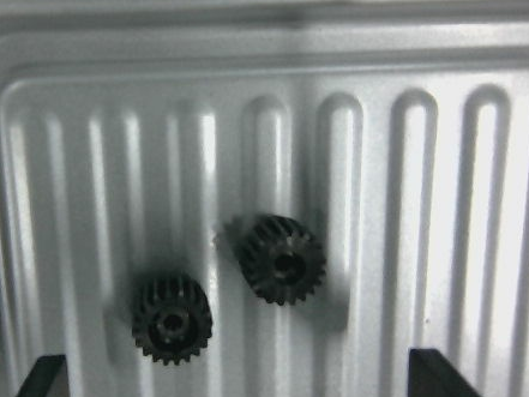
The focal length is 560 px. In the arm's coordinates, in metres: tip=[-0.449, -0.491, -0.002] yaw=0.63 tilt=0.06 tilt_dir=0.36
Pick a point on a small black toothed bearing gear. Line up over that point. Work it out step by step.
Small black toothed bearing gear: pixel (170, 313)
Going straight down, the gripper lands at: (230, 351)
Error right in the picture: about -0.018 m
Error up in the picture: about 0.017 m
Picture right, in the arm's axes = (cos(yaw), sin(yaw)) = (cos(0.63), sin(0.63)) = (0.808, 0.589)
Picture up, in the arm's axes = (-sin(yaw), cos(yaw)) = (-0.589, 0.808)
Move = error right * picture right + error up * picture up = -0.018 * (0.808, 0.589) + 0.017 * (-0.589, 0.808) = (-0.025, 0.003) m
Target = tip + move = (-0.449, -0.491) + (-0.025, 0.003) = (-0.474, -0.488) m
Distance to move = sqrt((-0.025)^2 + 0.003^2) = 0.025 m
Lined up before the move (within 0.02 m)? 0.025 >= 0.02, so no
